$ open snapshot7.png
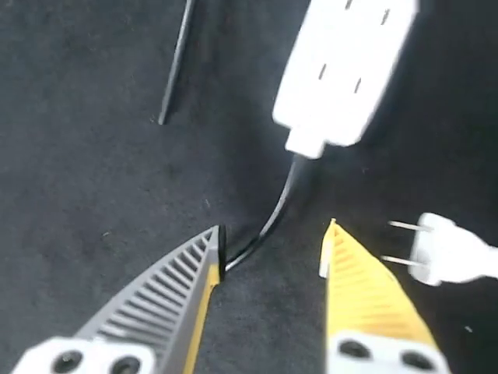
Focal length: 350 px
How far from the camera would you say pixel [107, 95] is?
around 0.140 m
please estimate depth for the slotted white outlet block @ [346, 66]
around 0.112 m
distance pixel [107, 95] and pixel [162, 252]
around 0.067 m
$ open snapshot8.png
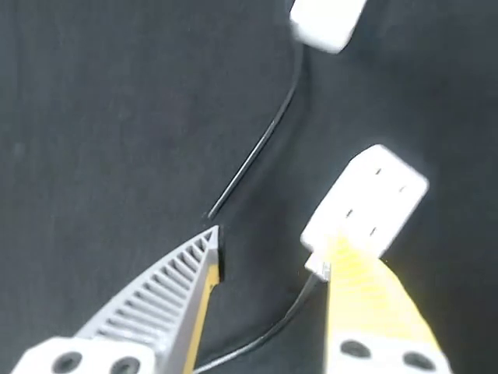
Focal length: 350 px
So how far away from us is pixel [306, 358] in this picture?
around 0.153 m
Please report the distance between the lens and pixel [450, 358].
around 0.150 m
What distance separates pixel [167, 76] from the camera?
around 0.183 m
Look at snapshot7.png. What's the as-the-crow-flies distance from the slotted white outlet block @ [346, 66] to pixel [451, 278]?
around 0.086 m
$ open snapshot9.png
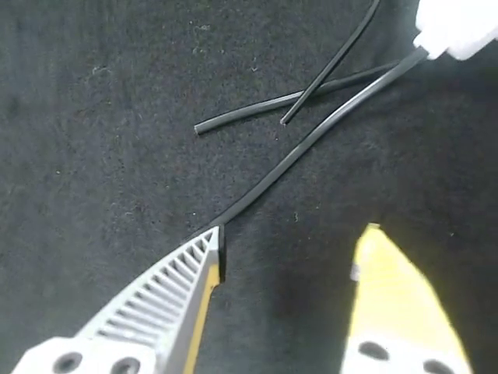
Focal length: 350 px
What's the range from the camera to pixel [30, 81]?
around 0.191 m
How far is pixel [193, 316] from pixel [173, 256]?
around 0.022 m
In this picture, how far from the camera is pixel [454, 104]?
around 0.158 m
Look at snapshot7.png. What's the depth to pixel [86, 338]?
around 0.078 m
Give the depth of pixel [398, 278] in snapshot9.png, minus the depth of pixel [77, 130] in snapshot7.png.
-0.045 m
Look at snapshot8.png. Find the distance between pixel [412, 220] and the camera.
around 0.162 m
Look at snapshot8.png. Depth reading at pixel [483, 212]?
around 0.161 m
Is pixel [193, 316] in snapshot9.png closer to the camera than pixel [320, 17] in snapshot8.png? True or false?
true
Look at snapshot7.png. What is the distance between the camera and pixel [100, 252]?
around 0.151 m
